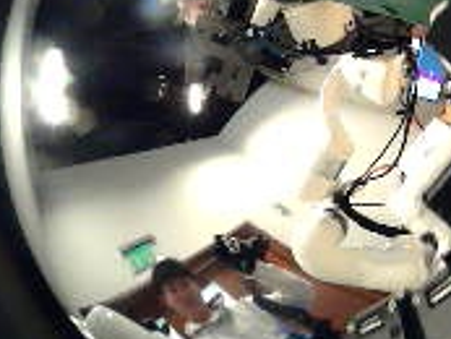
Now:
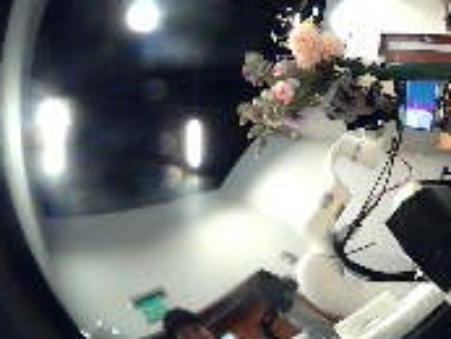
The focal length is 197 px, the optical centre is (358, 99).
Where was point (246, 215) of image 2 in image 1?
[243, 164]
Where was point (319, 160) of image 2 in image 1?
[321, 116]
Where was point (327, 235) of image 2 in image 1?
[332, 192]
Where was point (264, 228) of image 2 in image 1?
[260, 178]
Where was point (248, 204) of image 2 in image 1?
[247, 154]
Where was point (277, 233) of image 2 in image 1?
[272, 184]
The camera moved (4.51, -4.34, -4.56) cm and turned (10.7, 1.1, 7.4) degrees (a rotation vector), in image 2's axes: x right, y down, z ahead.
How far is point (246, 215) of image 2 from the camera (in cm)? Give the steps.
Match in image 1: (243, 164)
Lens distortion: too large to triangulate
Estimated depth ~ 192.8 cm
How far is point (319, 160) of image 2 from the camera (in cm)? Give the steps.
Match in image 1: (321, 116)
Lens distortion: small
With the camera's turn undone = (321, 116) rotated by (-10.7, -1.1, -7.4) degrees = (321, 159)
Shift in x = 321 - 319 = 2 px, too small to triangulate
Estimated depth ~ 272.0 cm
